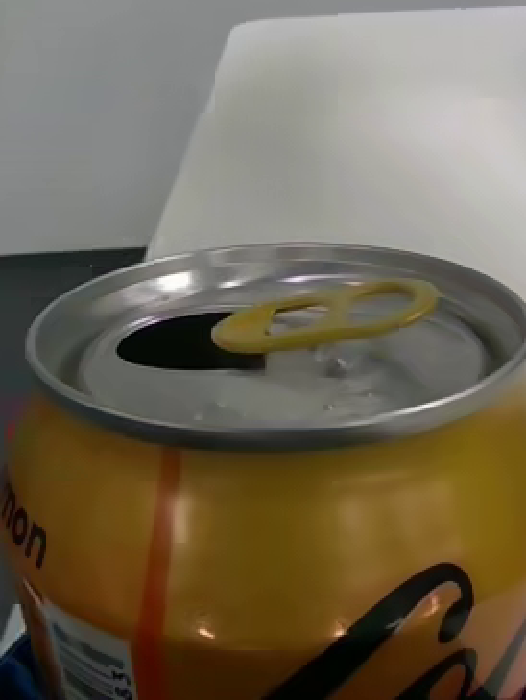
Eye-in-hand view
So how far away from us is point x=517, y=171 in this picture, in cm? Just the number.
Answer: 46.2
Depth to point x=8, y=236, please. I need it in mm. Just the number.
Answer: 2116
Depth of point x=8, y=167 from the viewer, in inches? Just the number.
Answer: 77.4
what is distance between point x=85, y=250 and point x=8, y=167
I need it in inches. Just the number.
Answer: 11.9
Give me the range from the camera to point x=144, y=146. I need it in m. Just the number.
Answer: 1.892
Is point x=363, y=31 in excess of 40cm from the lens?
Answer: Yep.
